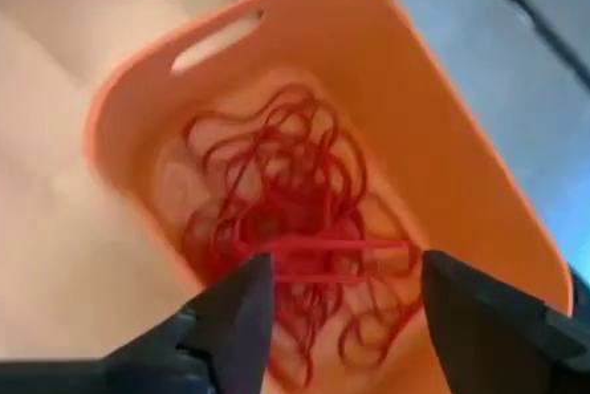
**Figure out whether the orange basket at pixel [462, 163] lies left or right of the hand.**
Right.

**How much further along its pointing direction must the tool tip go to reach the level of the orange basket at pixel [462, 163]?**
116 mm.

